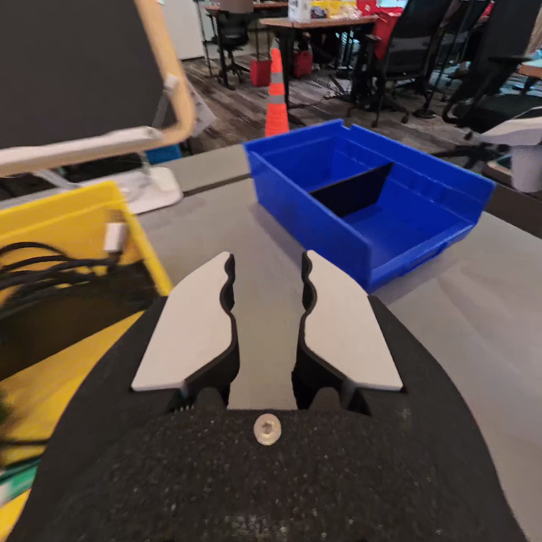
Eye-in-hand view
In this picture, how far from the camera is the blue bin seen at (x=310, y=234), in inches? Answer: roughly 12.3 in
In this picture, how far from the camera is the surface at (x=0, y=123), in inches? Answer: roughly 10.8 in
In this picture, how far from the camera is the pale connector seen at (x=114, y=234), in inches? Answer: roughly 9.9 in
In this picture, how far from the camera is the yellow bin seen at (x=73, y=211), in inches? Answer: roughly 11.5 in
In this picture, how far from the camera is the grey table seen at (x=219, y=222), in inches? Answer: roughly 15.9 in
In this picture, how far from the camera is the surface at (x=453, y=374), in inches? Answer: roughly 9.2 in
